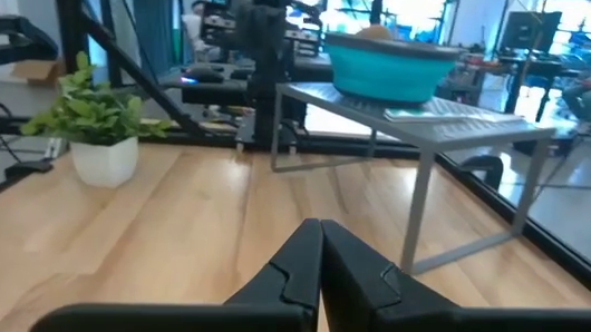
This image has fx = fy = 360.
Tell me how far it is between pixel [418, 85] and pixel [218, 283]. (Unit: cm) 33.5
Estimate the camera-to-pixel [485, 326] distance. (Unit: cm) 3.4
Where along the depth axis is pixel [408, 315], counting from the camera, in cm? 5.5
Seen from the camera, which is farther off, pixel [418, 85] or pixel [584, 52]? pixel [584, 52]
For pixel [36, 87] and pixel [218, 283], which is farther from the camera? pixel [36, 87]
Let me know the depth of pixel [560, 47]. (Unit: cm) 416.5
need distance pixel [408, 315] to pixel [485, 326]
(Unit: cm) 2.2
